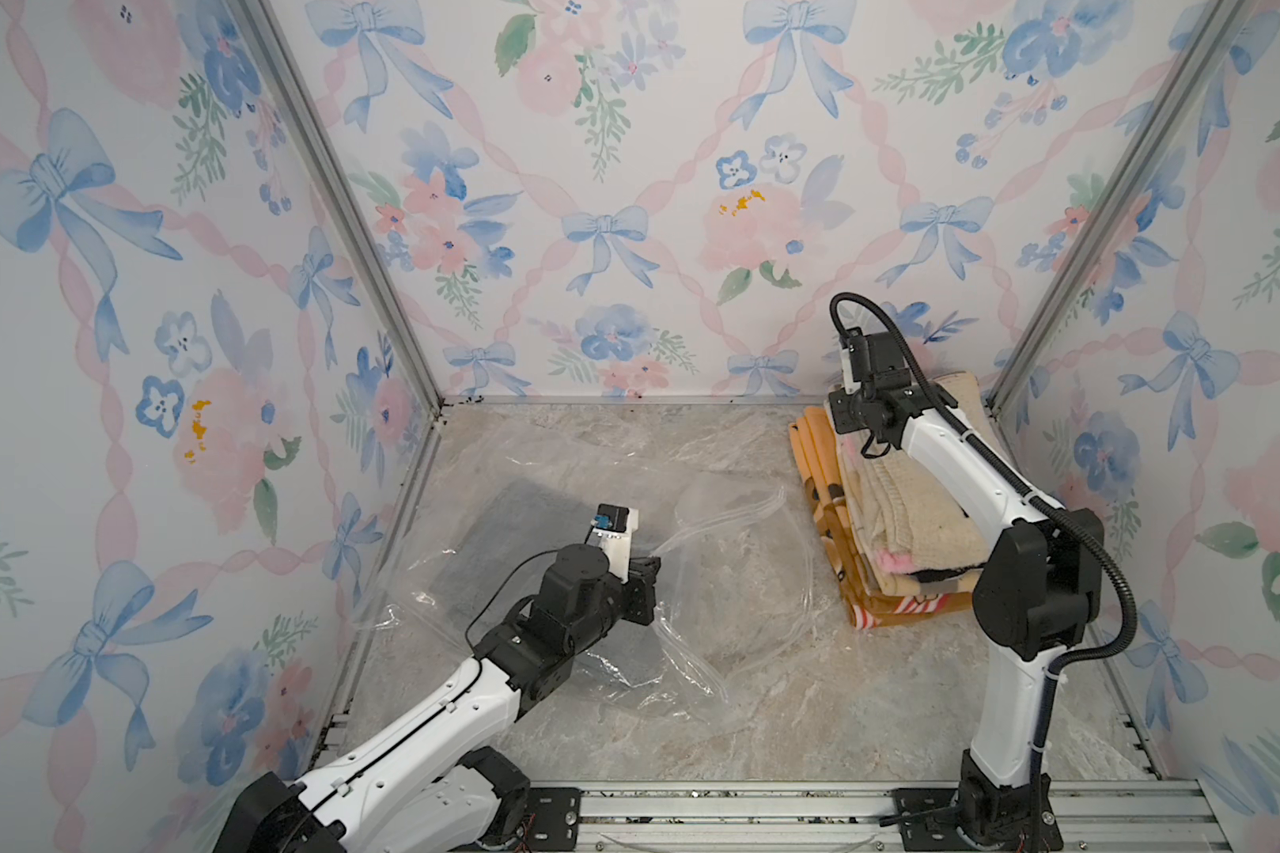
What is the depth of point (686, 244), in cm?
101.3
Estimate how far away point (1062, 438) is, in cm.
108.0
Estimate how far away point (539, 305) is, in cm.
110.1
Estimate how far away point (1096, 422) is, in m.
0.995
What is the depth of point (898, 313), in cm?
111.4
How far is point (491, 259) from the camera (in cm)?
102.4
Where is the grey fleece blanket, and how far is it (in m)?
(502, 527), 0.989 m
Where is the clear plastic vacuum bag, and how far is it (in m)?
(737, 567), 0.995 m
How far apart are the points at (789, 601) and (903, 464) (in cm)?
28.0
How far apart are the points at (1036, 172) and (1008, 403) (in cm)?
48.2
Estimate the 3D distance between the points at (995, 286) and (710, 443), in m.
0.593
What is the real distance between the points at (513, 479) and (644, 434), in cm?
27.0
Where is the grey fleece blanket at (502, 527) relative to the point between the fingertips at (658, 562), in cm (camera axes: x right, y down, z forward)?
-26.8, -2.8, 17.6
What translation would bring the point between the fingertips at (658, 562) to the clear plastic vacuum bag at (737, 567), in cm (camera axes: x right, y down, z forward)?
12.6, 4.0, 18.2
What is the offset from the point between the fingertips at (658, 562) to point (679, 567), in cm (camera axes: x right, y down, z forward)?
2.9, 1.8, 5.9
